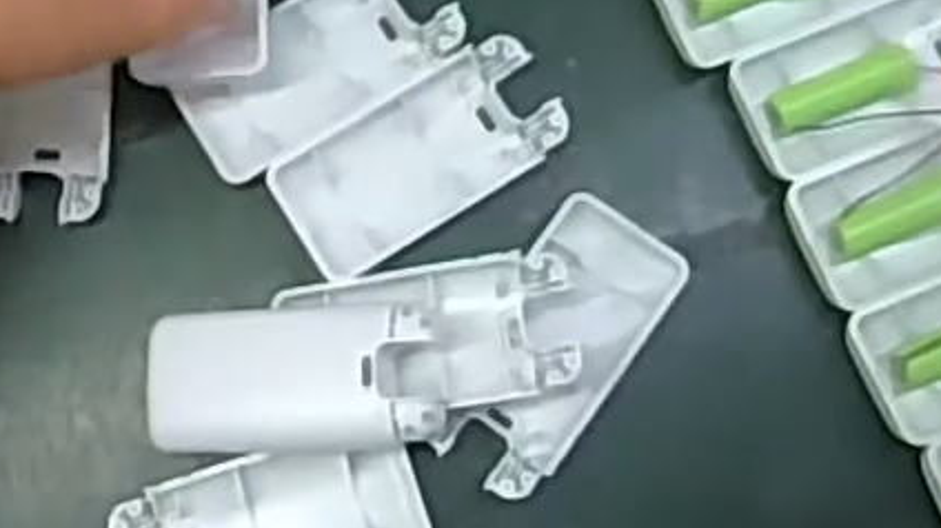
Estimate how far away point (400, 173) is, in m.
0.452
